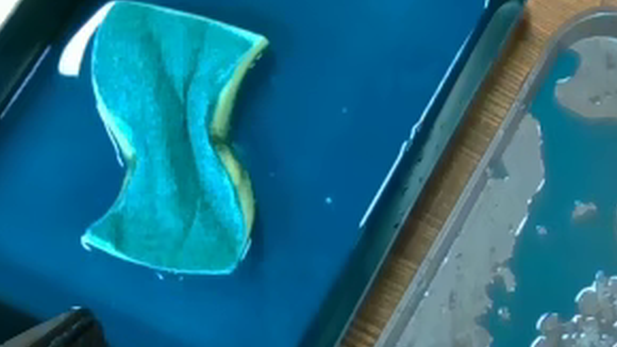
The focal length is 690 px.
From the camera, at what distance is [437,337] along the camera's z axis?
1.169ft

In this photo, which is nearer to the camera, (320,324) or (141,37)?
(141,37)

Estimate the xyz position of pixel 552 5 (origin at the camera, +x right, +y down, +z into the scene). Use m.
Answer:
(0.132, -0.091, 0.355)

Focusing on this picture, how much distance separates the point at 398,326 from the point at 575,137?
136 millimetres

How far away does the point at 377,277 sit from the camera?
354 millimetres

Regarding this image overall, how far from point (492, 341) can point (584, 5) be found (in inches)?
7.43

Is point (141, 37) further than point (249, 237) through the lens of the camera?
No

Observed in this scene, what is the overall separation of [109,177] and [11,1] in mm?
91

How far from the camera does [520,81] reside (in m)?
0.356

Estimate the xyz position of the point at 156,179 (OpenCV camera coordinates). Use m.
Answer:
(-0.062, 0.002, 0.316)

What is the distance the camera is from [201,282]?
348 mm

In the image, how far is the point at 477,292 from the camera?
357mm

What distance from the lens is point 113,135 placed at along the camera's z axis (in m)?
0.319

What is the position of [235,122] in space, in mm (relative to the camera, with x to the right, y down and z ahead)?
(-33, -25, 346)

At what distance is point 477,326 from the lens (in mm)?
357

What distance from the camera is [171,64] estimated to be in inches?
12.39

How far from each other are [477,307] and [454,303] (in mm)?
13

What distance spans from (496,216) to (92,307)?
0.196 m

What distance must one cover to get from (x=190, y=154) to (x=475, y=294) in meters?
0.159

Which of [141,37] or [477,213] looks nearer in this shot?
[141,37]

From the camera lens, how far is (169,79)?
1.033 ft
